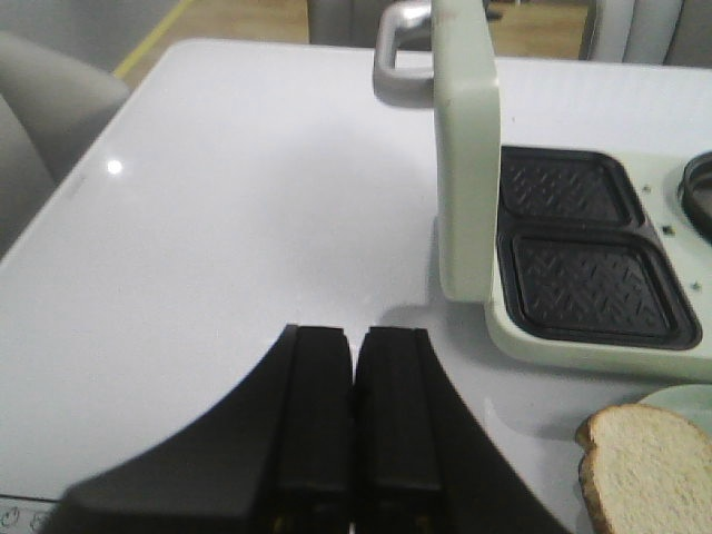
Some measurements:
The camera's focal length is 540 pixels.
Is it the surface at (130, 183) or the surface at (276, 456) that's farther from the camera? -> the surface at (130, 183)
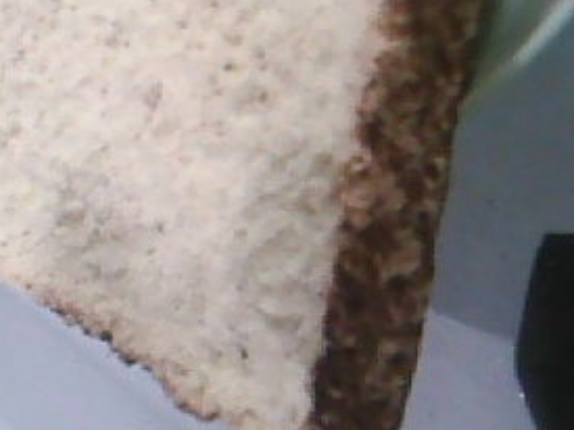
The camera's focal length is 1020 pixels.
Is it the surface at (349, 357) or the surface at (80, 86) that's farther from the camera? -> the surface at (80, 86)
